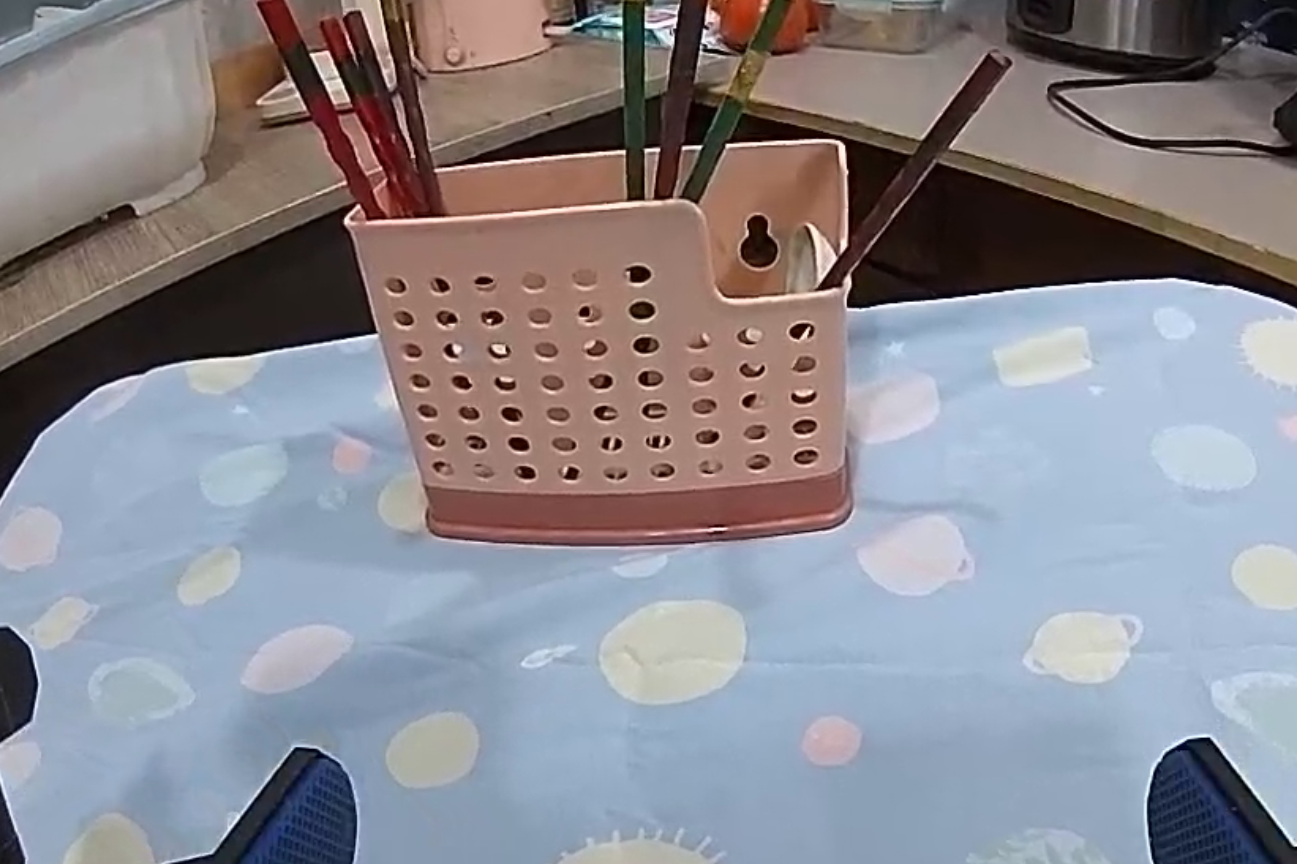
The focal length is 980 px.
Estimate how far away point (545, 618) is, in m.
0.372
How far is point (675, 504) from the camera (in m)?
0.397
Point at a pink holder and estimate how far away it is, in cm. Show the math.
Position in the image: (609, 370)
Edge pixels: (387, 364), (844, 333)
Apparent size = √((844 - 387)² + (364 - 333)²) = 458 px
Physical size ≈ 17.9 cm
Distance = focal length · physical size / apparent size = 980 · 17.9 / 458 = 38.3 cm
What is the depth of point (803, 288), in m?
0.384
